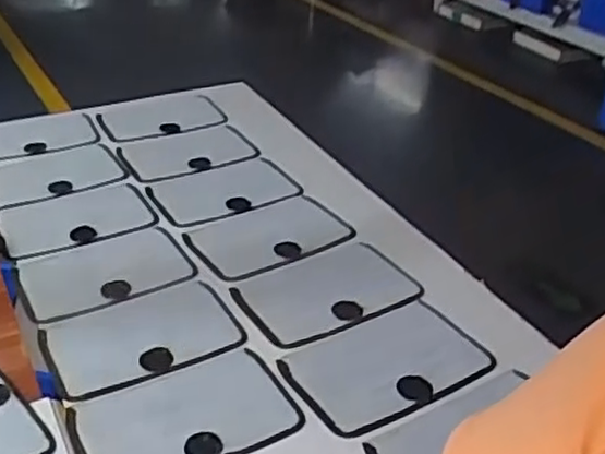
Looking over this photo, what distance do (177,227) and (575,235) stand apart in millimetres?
1435

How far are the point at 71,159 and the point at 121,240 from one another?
0.24 metres

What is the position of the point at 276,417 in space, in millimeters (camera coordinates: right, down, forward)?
(-27, 193, 762)

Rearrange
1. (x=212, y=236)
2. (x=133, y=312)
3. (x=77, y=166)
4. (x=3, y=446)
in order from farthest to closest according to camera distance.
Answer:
(x=77, y=166), (x=212, y=236), (x=133, y=312), (x=3, y=446)

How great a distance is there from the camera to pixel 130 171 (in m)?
1.16

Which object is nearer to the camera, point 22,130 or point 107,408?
point 107,408

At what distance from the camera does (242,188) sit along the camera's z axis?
1.13 m

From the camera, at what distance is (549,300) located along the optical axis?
1965mm

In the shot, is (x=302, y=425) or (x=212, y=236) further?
(x=212, y=236)

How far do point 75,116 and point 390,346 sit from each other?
75.3 cm

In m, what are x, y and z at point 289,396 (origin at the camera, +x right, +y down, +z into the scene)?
(-0.014, 0.177, 0.785)

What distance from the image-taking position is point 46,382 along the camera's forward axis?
0.80 m

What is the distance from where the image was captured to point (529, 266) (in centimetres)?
202.9

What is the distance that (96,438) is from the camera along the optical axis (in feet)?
2.41

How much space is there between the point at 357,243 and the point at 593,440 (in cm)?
76.1

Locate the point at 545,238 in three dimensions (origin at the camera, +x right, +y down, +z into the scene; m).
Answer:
(0.677, 0.032, 2.134)

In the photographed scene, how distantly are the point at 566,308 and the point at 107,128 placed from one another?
4.172 feet

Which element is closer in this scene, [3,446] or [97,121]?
[3,446]

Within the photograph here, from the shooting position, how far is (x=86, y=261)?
38.67 inches

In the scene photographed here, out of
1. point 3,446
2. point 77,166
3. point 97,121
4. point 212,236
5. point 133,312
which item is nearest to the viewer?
point 3,446

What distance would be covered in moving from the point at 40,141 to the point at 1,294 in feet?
1.33

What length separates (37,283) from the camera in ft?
3.08

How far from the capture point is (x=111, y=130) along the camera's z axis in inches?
51.03
